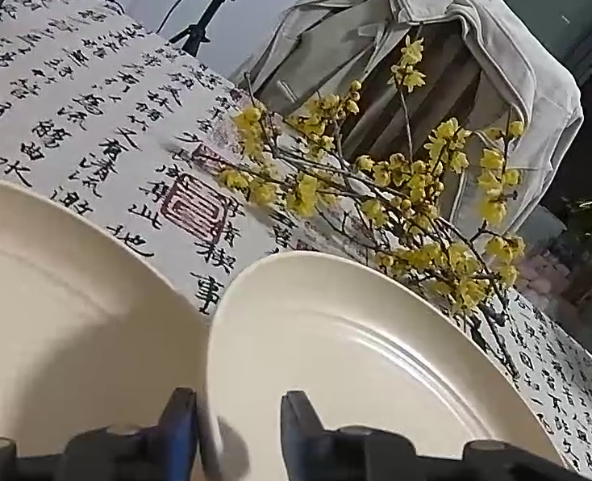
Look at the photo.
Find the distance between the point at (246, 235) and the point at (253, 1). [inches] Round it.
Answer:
Best guess: 56 inches.
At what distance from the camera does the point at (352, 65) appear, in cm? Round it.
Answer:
The camera is 110 centimetres from the point at (352, 65).
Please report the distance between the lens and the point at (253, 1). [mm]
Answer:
Somewhere near 1608 millimetres.
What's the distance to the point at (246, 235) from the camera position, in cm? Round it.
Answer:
The camera is 37 centimetres from the point at (246, 235).
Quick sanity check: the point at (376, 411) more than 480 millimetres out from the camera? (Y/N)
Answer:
N.
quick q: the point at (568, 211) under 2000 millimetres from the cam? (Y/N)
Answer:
N.
